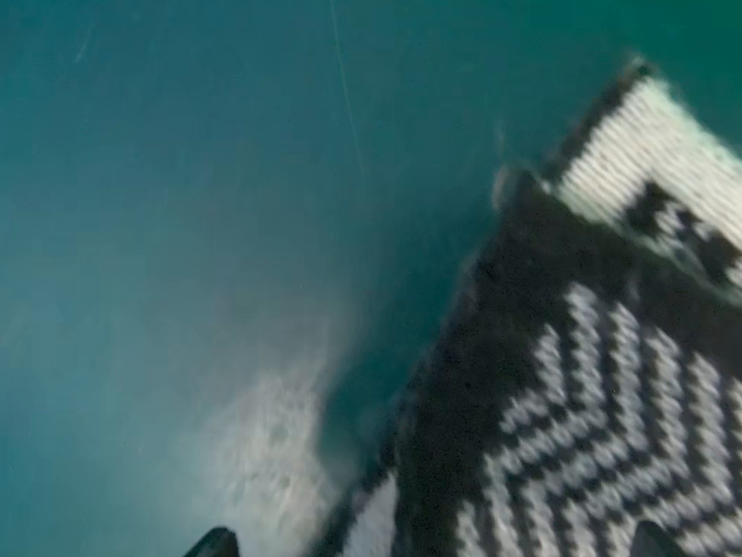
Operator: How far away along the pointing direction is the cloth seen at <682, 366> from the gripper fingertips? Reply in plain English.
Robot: Projected onto the approach axis, the distance from the fingertips to the cloth seen at <682, 366> comes to 2.5cm.
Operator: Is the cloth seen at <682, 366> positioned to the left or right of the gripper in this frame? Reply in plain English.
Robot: To line up with the cloth seen at <682, 366>, the gripper must shift right.
